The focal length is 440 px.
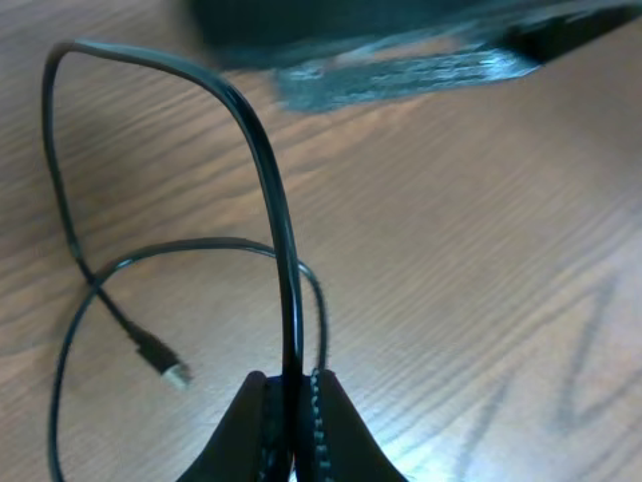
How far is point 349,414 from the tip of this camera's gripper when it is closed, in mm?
25

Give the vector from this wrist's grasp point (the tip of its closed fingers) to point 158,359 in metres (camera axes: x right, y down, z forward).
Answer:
(-0.085, 0.033, 0.145)

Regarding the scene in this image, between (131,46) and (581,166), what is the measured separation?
329 mm

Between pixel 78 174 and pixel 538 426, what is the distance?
326 mm

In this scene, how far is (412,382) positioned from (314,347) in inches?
2.56

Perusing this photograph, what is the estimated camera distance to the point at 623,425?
29.9cm

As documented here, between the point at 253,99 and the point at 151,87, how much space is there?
0.065 metres

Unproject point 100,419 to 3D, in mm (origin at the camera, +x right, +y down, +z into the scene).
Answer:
(-120, 97, 227)

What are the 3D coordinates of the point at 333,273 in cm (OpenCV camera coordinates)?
(0.7, 2.0, 27.4)

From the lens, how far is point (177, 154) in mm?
265

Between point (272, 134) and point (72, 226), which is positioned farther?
point (272, 134)

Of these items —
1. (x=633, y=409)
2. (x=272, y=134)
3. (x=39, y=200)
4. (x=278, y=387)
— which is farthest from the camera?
(x=633, y=409)

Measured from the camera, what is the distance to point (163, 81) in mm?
273

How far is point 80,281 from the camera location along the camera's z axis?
0.238 metres

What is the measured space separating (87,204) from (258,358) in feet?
0.445

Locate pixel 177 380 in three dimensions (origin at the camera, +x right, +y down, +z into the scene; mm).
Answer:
(-82, 79, 240)

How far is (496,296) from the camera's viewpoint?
0.297 meters

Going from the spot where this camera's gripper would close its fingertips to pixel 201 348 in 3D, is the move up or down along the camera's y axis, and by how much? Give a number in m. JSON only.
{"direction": "down", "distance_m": 0.028}

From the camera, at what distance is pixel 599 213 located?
1.078 ft

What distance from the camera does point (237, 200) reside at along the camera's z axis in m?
0.269

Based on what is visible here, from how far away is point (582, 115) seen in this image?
0.344 m

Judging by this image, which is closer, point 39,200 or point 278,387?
point 278,387

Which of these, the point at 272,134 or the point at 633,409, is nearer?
the point at 272,134

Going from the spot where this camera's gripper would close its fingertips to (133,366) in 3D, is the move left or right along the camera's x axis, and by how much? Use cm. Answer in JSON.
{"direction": "left", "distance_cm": 9.8}

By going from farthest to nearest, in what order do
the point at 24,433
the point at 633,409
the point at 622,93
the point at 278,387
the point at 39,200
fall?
the point at 622,93
the point at 633,409
the point at 39,200
the point at 24,433
the point at 278,387

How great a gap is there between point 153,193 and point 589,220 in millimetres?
304

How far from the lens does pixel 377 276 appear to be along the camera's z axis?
0.919 feet
